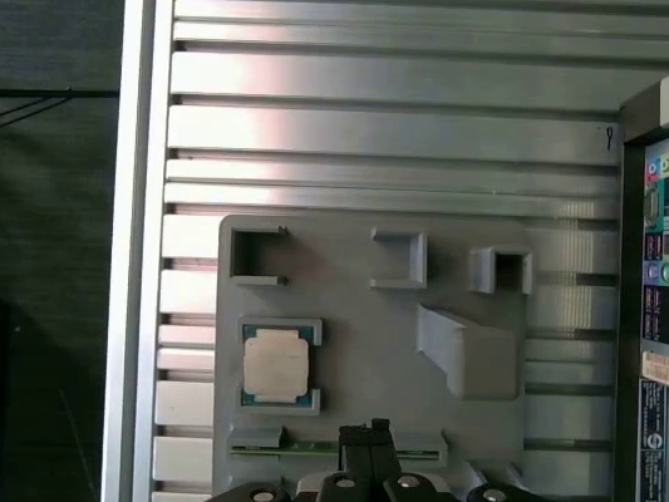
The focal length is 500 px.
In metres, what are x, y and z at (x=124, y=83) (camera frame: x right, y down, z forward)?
(-0.153, -0.123, 0.363)

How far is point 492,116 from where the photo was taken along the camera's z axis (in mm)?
362

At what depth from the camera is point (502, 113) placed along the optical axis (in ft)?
1.191

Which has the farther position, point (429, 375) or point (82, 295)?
point (82, 295)

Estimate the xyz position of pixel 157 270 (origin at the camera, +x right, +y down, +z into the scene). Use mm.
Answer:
(-127, 14, 359)

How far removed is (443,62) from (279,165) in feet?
0.464

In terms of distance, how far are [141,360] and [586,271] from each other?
327mm

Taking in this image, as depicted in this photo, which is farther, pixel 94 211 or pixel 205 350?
pixel 94 211

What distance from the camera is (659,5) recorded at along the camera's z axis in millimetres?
361

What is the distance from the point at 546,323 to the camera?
0.355m

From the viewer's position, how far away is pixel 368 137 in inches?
14.19

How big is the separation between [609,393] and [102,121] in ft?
4.094

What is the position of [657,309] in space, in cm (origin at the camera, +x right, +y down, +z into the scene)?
(21.2, 3.8, 32.3)

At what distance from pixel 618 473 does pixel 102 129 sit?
126.7cm

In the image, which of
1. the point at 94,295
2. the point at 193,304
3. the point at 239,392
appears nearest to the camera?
the point at 239,392

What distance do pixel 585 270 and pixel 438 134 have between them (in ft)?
0.473

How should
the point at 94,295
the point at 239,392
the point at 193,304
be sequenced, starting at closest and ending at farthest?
the point at 239,392 → the point at 193,304 → the point at 94,295

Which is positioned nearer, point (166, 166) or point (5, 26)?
point (166, 166)

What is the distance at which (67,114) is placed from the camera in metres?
1.238

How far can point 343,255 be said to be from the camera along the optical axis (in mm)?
351

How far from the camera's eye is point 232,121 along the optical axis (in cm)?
36.2

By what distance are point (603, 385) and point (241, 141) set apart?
315 mm

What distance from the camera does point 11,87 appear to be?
4.082ft
